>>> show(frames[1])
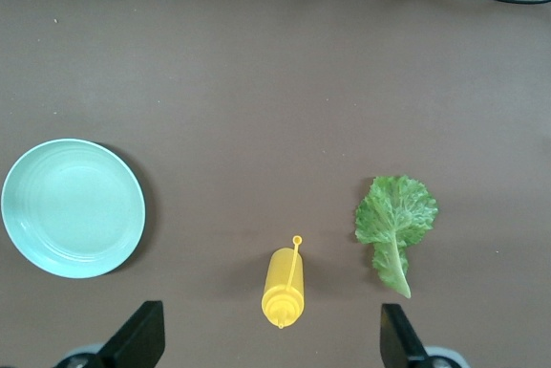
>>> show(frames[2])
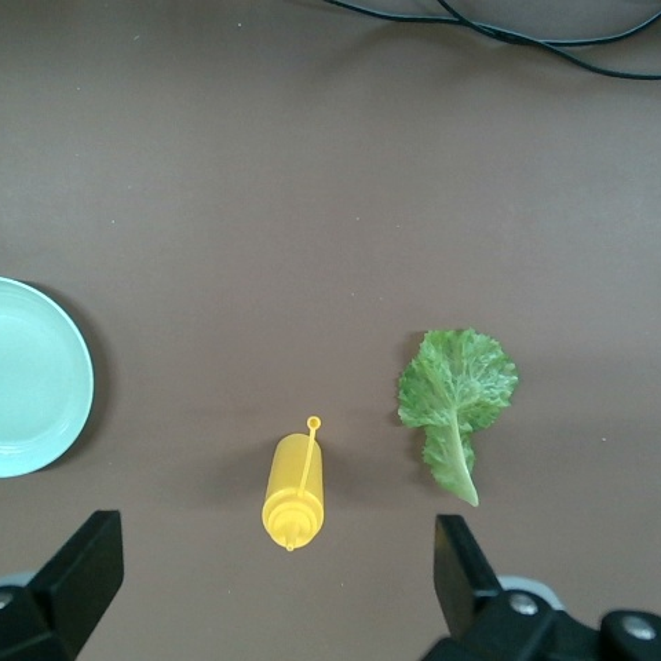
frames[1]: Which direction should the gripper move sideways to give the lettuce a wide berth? left
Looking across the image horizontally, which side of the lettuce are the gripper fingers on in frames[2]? left
